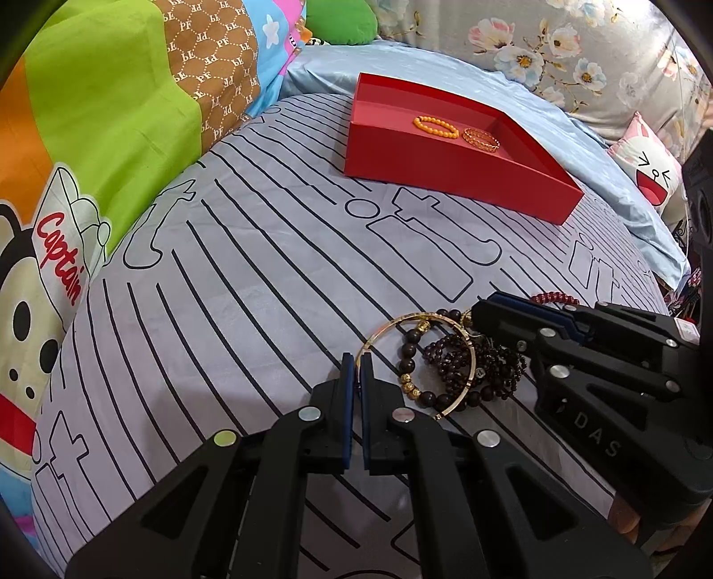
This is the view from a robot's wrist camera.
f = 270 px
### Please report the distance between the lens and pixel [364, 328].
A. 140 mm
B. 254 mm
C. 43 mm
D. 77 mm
A. 140 mm

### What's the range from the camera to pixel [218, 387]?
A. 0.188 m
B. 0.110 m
B. 0.110 m

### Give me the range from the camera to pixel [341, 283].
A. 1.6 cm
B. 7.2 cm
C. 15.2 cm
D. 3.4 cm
C. 15.2 cm

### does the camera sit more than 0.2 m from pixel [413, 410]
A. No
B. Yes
A. No

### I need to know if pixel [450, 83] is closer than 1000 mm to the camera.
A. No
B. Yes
B. Yes

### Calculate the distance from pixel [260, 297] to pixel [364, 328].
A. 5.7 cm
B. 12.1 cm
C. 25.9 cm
A. 5.7 cm

